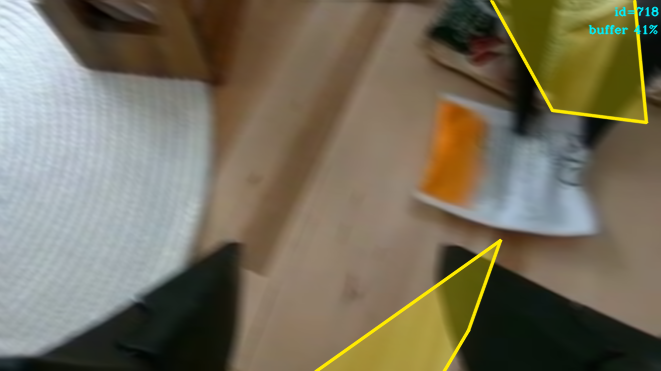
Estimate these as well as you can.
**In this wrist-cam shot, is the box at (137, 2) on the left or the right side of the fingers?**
Left.

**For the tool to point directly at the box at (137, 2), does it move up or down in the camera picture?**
Up.

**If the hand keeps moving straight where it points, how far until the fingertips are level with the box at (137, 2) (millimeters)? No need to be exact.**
118 millimetres.

